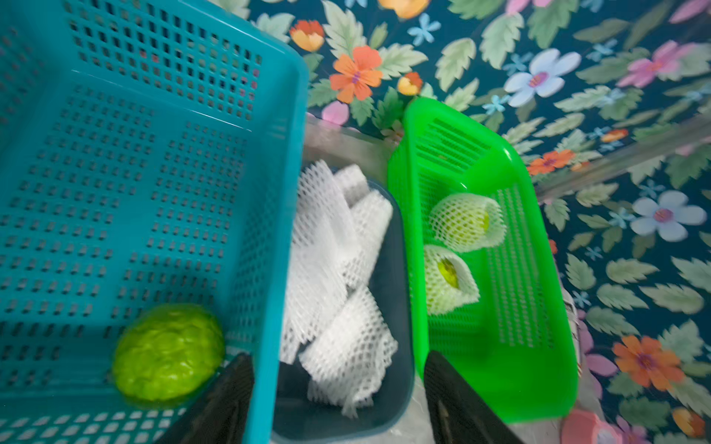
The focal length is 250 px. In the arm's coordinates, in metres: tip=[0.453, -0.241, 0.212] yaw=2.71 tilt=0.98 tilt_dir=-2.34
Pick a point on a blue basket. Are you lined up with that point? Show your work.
Blue basket: at (115, 154)
Where the gripper would land if lowered straight down: (258, 353)
Error right in the picture ≈ -0.162 m
Error up in the picture ≈ 0.168 m
Picture right, in the arm's axes = (cos(yaw), sin(yaw)) = (cos(2.71), sin(2.71)) = (-0.908, 0.418)
Picture up, in the arm's axes = (-sin(yaw), cos(yaw)) = (-0.418, -0.908)
Move = error right * picture right + error up * picture up = -0.162 * (-0.908, 0.418) + 0.168 * (-0.418, -0.908) = (0.077, -0.220) m
Goal = tip + move = (0.453, -0.241) + (0.077, -0.220) = (0.530, -0.461) m
Distance to move = sqrt(0.077^2 + (-0.220)^2) = 0.233 m
Lined up (within 0.02 m)? 0.233 >= 0.02, so no
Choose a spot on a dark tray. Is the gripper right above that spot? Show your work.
Dark tray: at (400, 269)
Where the gripper would land if lowered straight down: (258, 353)
Error right in the picture ≈ 0.134 m
Error up in the picture ≈ 0.080 m
Picture right, in the arm's axes = (cos(yaw), sin(yaw)) = (cos(2.71), sin(2.71)) = (-0.908, 0.418)
Picture up, in the arm's axes = (-sin(yaw), cos(yaw)) = (-0.418, -0.908)
Move = error right * picture right + error up * picture up = 0.134 * (-0.908, 0.418) + 0.080 * (-0.418, -0.908) = (-0.155, -0.017) m
Goal = tip + move = (0.453, -0.241) + (-0.155, -0.017) = (0.298, -0.258) m
Distance to move = sqrt((-0.155)^2 + (-0.017)^2) = 0.156 m
Lined up (within 0.02 m)? 0.156 >= 0.02, so no
